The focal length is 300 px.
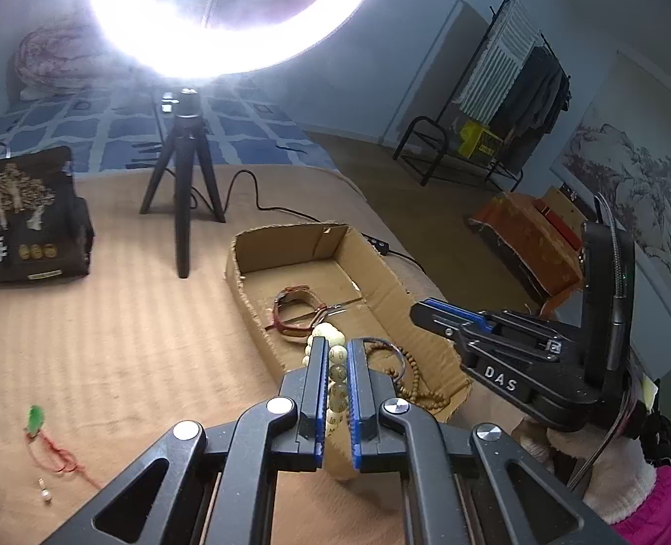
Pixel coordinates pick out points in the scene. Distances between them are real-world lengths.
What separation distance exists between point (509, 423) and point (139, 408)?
0.444m

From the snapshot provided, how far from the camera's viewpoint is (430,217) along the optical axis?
4.873 feet

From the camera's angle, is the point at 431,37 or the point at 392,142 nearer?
the point at 431,37

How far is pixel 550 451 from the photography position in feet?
0.427

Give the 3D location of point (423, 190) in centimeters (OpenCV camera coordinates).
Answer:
(52.3, -48.8, 170.1)

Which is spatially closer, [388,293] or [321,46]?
[388,293]

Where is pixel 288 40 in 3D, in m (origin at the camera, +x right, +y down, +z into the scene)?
(-0.042, -0.210, 0.210)

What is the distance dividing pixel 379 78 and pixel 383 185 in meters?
0.774

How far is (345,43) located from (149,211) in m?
1.581

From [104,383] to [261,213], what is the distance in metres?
0.324

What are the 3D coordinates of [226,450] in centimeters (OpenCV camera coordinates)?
(-2.6, 4.3, 6.1)

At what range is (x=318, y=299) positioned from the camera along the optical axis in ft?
1.072

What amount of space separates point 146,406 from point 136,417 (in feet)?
0.050

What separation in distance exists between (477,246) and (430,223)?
0.994 feet

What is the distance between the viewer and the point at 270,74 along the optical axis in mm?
1315

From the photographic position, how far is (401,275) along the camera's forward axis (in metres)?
0.467

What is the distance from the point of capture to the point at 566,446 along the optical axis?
10.3 centimetres

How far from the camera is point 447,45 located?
61.04 inches

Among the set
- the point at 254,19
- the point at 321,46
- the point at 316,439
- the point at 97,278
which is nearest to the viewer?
the point at 316,439

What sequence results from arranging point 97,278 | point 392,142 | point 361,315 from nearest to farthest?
point 97,278
point 361,315
point 392,142

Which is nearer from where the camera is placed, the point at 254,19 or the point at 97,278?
the point at 254,19

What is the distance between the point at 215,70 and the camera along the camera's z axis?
0.212 meters

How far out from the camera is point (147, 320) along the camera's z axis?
0.256m
